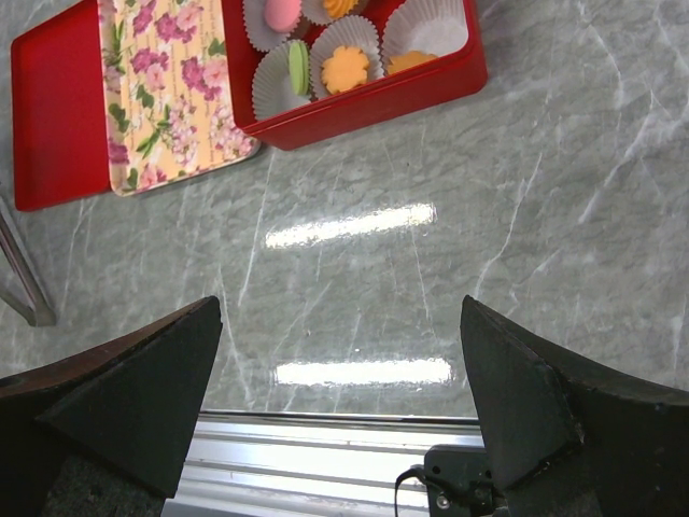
Project the fingertip-to-cream floral tray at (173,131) vector onto the approach axis: how long is it, in centimetres? Answer: 31.8
Does the cream floral tray appear on the right-hand side relative to the gripper? Answer: no
